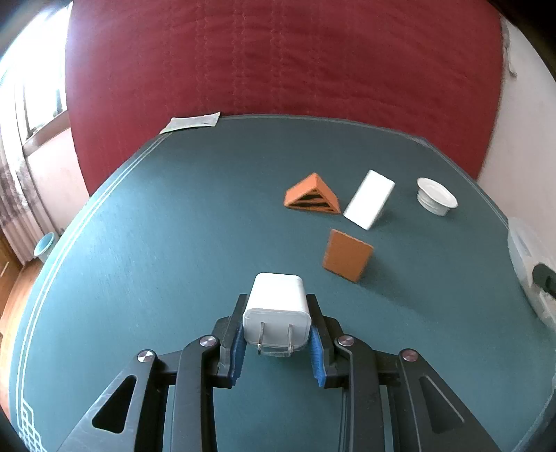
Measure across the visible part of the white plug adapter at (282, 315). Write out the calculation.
True span ≈ 2.7 cm
Edges: (243, 312), (311, 318)
Span in pixels = sqrt((311 - 243)^2 + (318 - 312)^2) = 68 px
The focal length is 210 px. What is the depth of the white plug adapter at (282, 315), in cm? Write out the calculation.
Distance = focal length * true span / span in pixels = 210 * 2.7 / 68 = 8.3 cm
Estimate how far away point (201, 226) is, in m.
0.189
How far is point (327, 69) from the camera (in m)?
0.433
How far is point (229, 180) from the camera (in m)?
0.251
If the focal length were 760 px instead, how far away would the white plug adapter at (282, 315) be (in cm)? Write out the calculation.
Distance = focal length * true span / span in pixels = 760 * 2.7 / 68 = 30.2 cm
